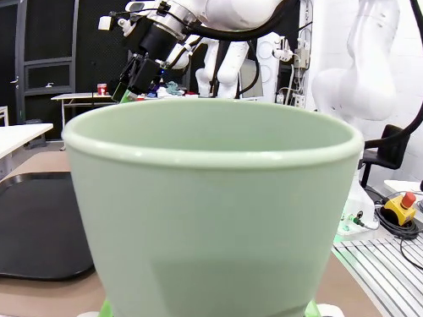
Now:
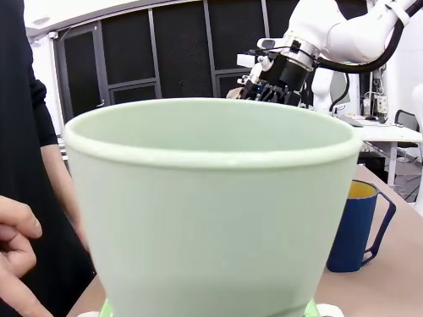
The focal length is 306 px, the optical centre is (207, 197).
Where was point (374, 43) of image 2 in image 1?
[257, 7]
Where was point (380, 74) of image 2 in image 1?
[301, 73]
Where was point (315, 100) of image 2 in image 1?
[221, 88]
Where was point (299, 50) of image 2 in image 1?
[168, 13]
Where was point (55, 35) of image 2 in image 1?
out of view
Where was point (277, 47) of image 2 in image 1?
[144, 10]
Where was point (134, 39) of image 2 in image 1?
[56, 15]
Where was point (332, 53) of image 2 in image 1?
[210, 19]
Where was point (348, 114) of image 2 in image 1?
hidden
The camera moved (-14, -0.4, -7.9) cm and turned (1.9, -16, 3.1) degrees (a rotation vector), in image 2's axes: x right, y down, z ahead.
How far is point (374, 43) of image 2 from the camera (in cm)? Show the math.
In image 1: (257, 7)
Lens distortion: too large to triangulate
Depth by eye ≈ 47.3 cm
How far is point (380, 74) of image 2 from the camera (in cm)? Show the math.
In image 1: (301, 73)
Lens distortion: too large to triangulate
Depth by eye ≈ 363.7 cm
